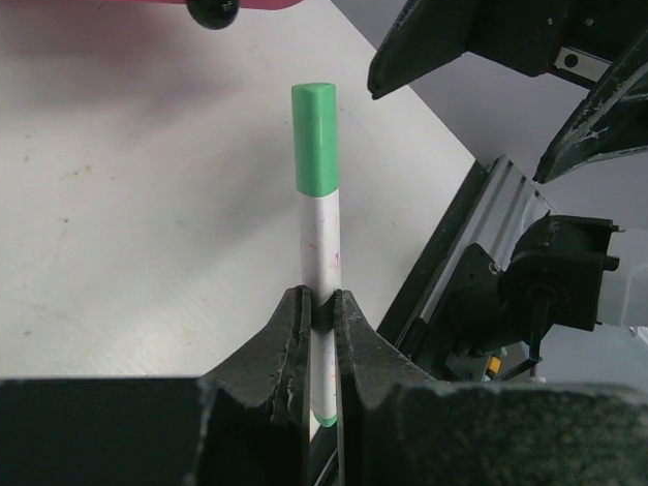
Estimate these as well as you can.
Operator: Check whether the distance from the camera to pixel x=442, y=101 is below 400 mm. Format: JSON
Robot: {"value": false}
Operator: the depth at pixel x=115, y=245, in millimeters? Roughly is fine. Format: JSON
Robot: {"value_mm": 287}
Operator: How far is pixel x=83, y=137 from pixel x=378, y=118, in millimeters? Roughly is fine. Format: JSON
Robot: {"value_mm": 309}
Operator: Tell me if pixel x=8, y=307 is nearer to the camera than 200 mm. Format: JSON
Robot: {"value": false}
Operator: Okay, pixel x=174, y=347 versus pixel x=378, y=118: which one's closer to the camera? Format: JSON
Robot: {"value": "pixel x=174, y=347"}
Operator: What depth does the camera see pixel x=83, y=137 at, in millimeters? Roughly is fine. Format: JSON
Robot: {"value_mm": 306}
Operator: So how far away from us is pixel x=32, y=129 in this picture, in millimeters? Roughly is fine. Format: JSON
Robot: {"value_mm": 289}
